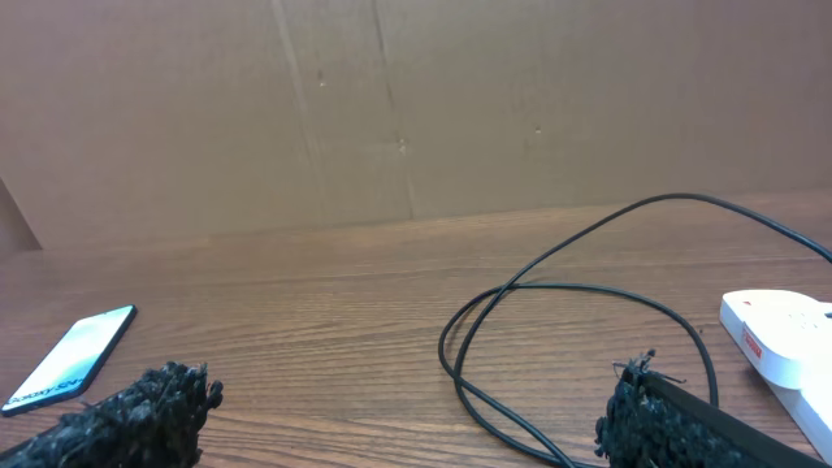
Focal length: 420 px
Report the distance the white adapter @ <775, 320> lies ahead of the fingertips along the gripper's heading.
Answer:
16.2 cm
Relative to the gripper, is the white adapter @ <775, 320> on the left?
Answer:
No
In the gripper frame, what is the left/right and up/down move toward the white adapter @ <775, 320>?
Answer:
Right: 24.4 cm / down: 10.0 cm
